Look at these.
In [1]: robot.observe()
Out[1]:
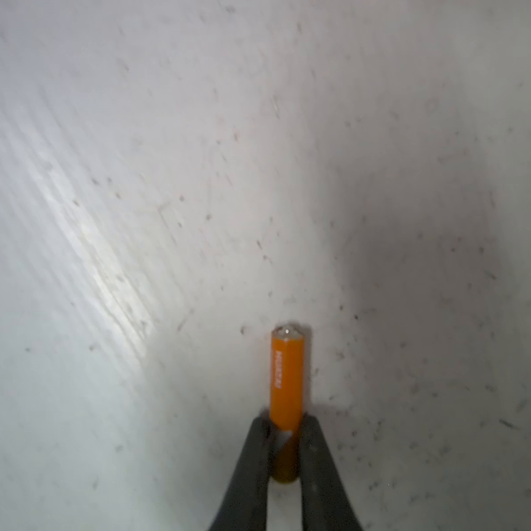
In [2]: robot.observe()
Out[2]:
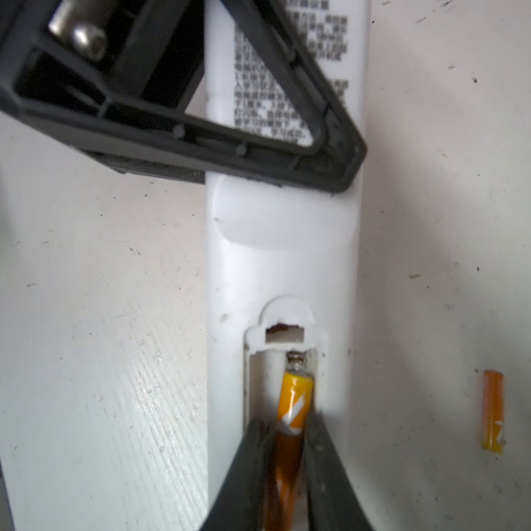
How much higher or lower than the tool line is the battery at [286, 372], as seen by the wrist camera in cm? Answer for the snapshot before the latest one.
2.0 centimeters up.
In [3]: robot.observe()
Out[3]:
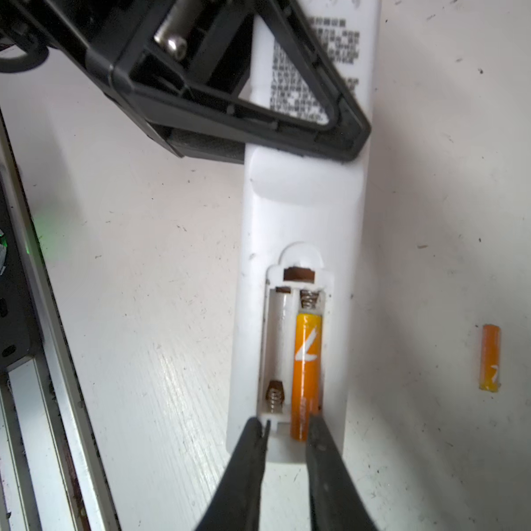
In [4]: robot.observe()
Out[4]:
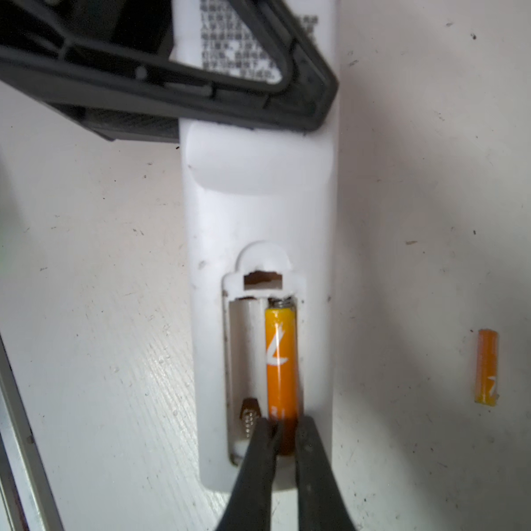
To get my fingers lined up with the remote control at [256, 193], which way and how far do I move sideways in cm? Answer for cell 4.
0.7 centimeters left.
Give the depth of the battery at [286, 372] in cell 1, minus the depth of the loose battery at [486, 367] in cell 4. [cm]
-9.7 centimeters.
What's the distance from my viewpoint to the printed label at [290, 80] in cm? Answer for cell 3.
10.9 centimeters.
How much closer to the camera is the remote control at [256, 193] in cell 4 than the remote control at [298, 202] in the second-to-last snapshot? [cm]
2.4 centimeters.
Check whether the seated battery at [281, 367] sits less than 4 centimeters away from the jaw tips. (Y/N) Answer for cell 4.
Y.
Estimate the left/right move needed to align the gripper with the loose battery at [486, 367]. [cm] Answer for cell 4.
12.8 centimeters right.
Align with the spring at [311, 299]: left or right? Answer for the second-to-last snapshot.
Right.
